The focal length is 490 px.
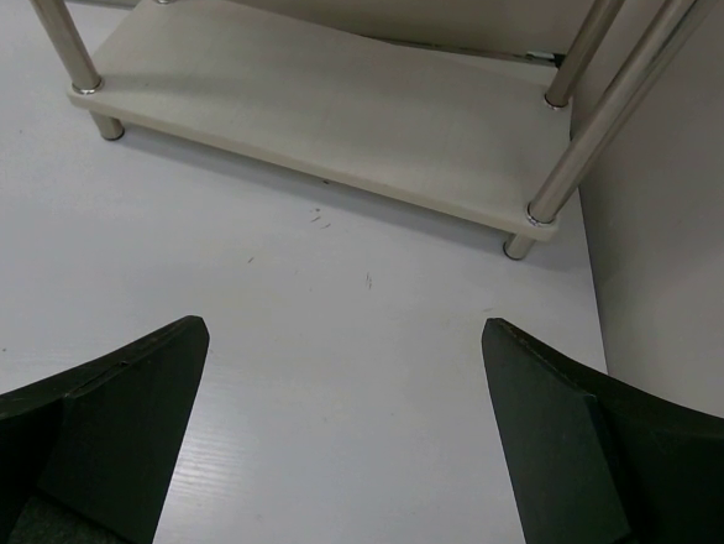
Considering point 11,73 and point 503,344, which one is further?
point 11,73

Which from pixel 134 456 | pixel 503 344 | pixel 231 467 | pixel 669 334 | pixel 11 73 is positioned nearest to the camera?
pixel 134 456

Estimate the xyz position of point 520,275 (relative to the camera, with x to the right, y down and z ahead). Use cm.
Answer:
(16.2, 0.3, 49.5)

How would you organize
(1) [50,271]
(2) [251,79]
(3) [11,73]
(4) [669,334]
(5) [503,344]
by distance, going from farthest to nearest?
1. (3) [11,73]
2. (2) [251,79]
3. (1) [50,271]
4. (4) [669,334]
5. (5) [503,344]

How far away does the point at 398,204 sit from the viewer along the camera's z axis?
1.714ft

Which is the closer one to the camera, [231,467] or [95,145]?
[231,467]

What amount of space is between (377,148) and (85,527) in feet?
1.384

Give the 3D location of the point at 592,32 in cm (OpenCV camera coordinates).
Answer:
(21.0, -21.8, 43.3)

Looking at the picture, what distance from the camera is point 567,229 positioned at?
52.8 centimetres

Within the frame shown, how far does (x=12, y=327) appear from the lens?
427 millimetres

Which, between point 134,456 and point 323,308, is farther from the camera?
point 323,308

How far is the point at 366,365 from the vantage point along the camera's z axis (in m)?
0.438

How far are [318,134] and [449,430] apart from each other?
30.1 centimetres

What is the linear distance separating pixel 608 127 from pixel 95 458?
353 millimetres

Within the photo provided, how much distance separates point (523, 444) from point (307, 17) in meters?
0.654

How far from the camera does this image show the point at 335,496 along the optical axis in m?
0.386

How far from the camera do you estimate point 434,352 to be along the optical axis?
449mm

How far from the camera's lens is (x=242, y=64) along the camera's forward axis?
1.674ft

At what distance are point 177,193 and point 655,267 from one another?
18.90 inches

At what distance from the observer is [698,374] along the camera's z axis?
1.278 ft

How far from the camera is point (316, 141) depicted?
467 millimetres

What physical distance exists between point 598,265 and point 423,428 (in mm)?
284

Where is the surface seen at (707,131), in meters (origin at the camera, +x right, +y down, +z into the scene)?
(0.291, -0.118, 0.402)
